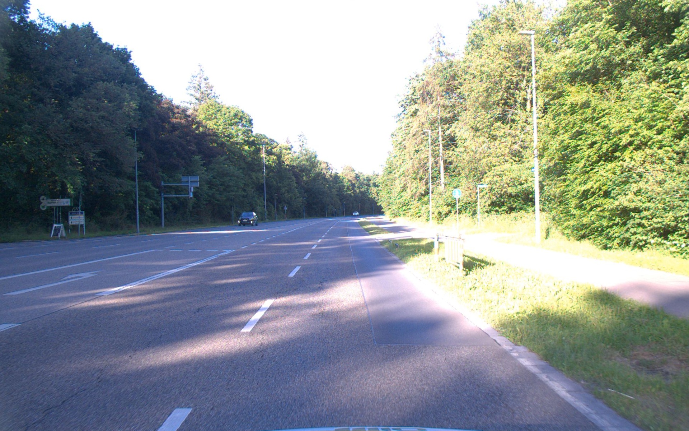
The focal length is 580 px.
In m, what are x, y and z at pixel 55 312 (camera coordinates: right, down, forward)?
(-4.63, 1.50, 9.10)

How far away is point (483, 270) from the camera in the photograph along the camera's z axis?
51.0ft

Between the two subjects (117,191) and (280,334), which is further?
(117,191)

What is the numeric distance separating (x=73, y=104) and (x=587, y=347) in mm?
38792

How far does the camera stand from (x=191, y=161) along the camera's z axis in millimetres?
72296

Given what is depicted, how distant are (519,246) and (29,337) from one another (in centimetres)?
2006

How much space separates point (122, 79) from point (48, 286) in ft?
123

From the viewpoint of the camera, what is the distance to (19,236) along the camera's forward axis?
126 ft

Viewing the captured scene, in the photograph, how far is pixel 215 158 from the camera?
79.7 metres

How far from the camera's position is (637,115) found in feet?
58.5

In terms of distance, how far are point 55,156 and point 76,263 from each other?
78.9 ft

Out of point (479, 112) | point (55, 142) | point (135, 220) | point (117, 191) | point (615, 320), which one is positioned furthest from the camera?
point (135, 220)

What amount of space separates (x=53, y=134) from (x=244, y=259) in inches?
927

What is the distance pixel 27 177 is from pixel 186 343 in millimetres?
41449

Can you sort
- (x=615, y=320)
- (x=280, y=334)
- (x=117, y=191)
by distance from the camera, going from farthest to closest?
(x=117, y=191) → (x=615, y=320) → (x=280, y=334)

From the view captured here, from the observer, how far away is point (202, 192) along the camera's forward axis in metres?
69.5

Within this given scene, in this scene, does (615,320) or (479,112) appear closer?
(615,320)

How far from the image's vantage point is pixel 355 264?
18.5 meters

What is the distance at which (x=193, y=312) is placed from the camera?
30.2 feet

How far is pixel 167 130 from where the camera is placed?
6575 centimetres

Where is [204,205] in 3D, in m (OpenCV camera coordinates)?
(-19.33, -0.86, 76.57)

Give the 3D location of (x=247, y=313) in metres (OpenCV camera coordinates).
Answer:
(-1.62, 1.53, 9.13)
